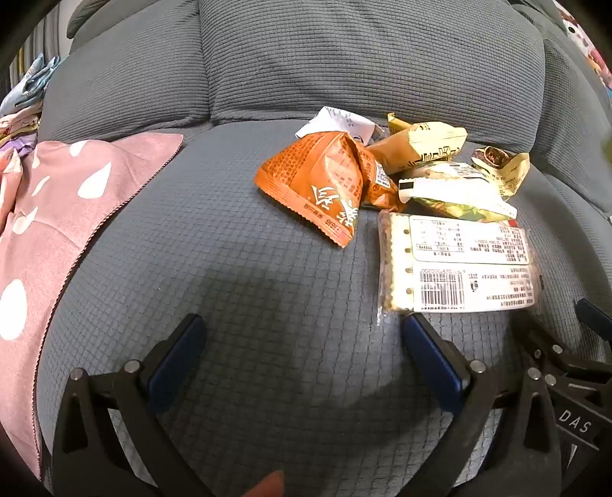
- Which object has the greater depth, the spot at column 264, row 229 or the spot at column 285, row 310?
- the spot at column 264, row 229
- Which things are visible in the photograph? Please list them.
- Visible are a grey sofa, an orange packet, yellow and white wrappers, a clear packet with a white label, a pink cloth with white markings, a pile of folded fabrics, black gripper jaws with blue pads, and part of a fingertip.
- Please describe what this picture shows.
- The picture shows several snack packets and wrappers on a grey textured sofa, with a pink patterned cloth to the left and dark gripper jaws in the foreground.
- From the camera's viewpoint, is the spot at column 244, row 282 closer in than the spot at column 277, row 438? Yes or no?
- no
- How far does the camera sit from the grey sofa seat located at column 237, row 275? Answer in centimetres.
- 13 cm
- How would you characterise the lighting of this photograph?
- The scene is fairly evenly lit, with soft shadows in the foreground.
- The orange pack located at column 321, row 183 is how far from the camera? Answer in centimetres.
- 14 cm
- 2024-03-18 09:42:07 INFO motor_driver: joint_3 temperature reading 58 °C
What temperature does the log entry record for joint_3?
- The log entry records a temperature of 58 °C for joint_3.
